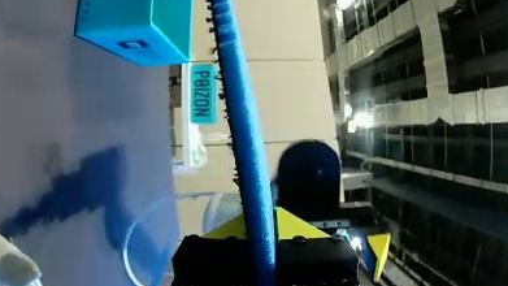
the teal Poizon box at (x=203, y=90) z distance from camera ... 181.4cm
